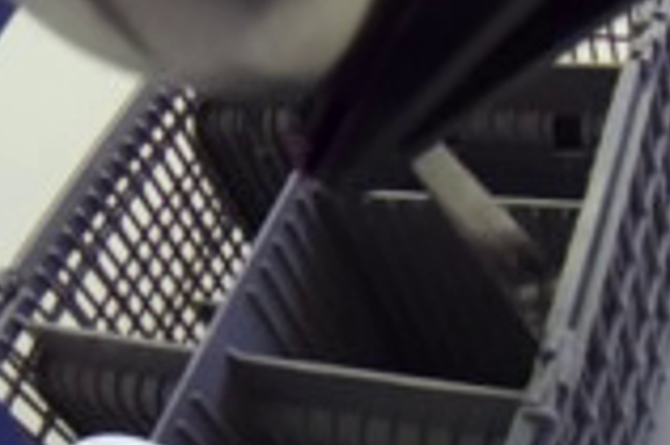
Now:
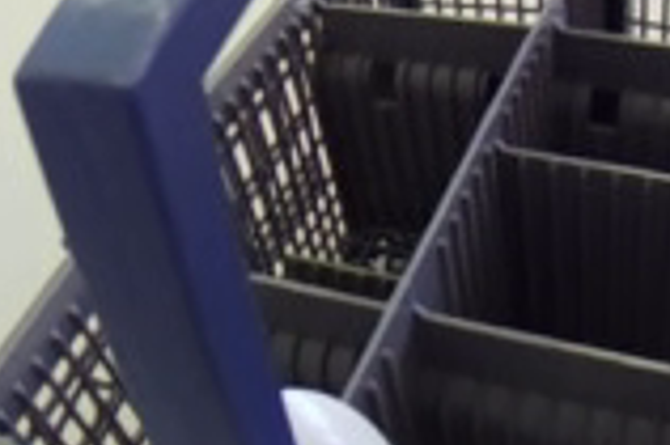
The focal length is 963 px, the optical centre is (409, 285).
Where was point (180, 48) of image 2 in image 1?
out of view
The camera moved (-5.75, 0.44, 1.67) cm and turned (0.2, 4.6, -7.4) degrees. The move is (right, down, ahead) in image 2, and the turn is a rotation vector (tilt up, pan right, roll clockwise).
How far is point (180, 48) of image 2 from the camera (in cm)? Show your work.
In image 1: out of view, so can't triangulate
Estimated depth ≈ 8.9 cm
